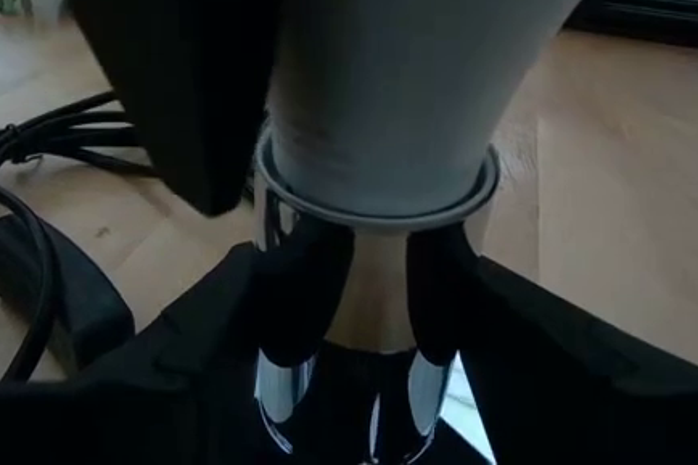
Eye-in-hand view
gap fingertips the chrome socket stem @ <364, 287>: 34 mm
